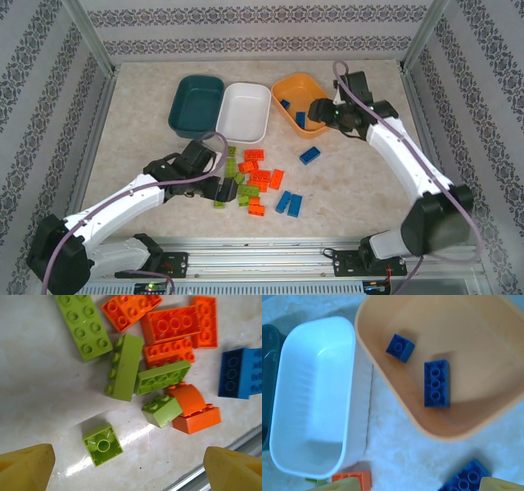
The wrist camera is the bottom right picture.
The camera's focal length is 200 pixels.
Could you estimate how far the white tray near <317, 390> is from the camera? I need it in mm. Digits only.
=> 385
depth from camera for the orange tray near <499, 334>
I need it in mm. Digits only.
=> 264
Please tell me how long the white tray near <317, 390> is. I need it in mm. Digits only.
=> 248
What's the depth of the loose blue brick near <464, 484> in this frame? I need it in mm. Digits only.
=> 248
